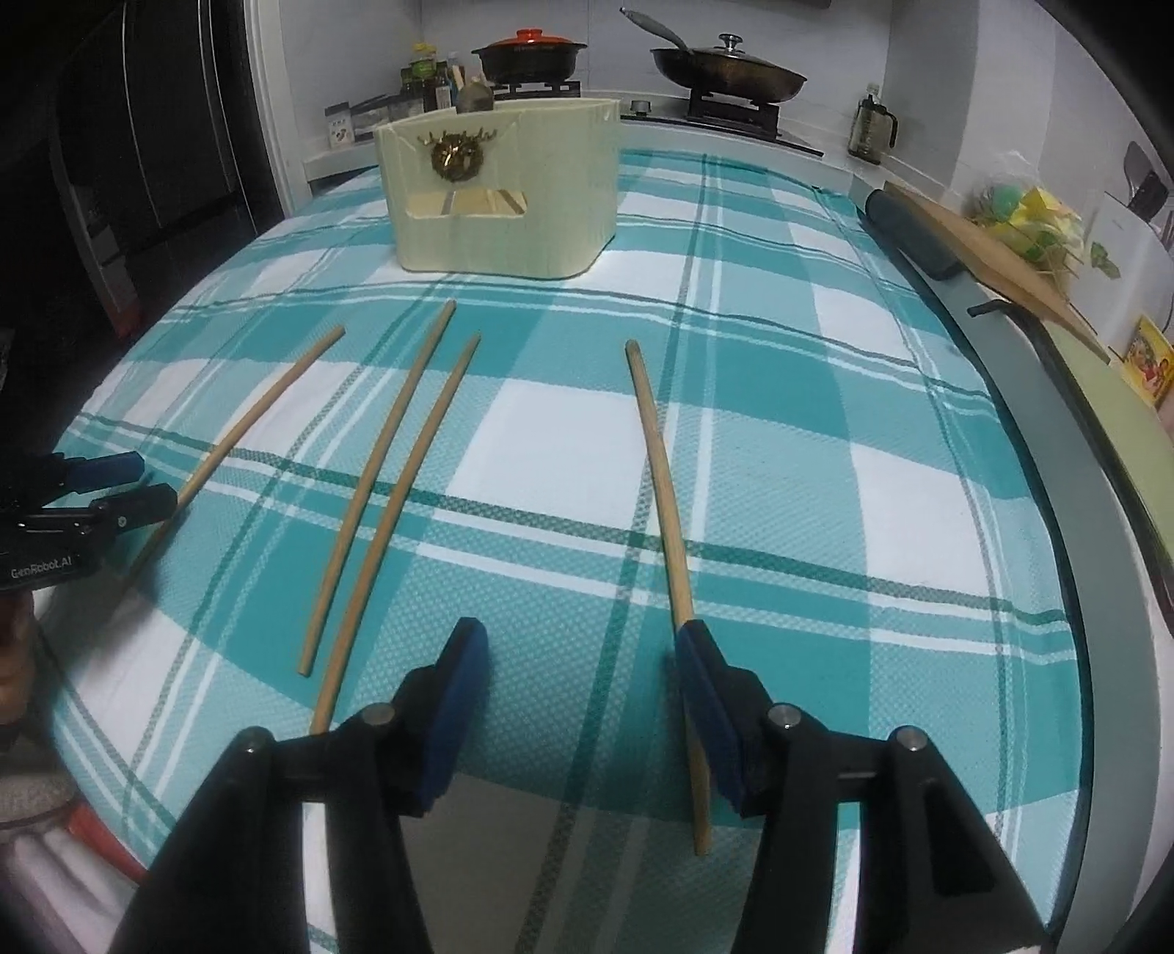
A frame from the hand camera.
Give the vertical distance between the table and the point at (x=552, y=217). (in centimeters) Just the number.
4.5
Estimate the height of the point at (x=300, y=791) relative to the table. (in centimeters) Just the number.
6.2
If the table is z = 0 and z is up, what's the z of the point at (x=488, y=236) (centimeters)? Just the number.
3.0
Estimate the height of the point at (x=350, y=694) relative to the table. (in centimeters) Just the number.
0.0
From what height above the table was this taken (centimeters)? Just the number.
14.3
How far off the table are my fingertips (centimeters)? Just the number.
1.6
